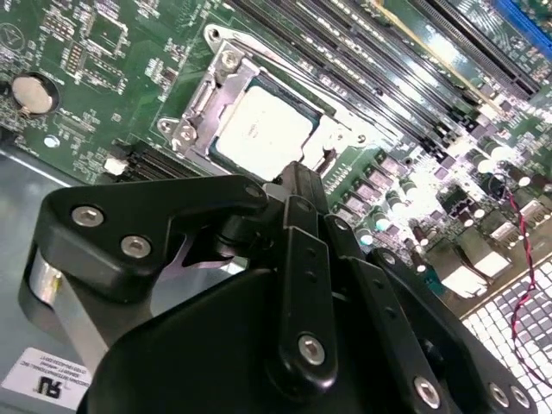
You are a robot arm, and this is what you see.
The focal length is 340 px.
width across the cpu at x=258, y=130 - 4.2 cm.
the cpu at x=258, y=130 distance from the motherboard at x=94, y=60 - 9.3 cm.
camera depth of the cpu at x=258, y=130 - 18.4 cm.
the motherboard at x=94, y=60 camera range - 17.6 cm.
